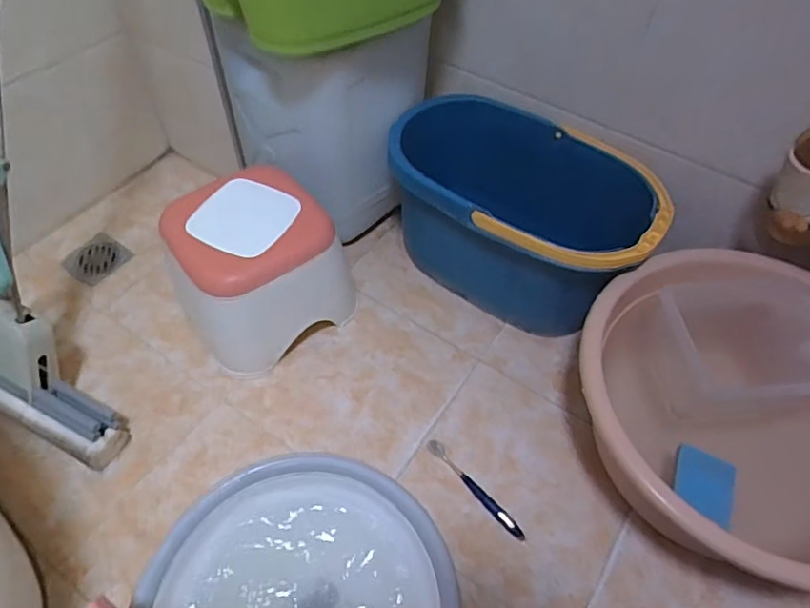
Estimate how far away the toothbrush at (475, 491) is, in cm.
79.0
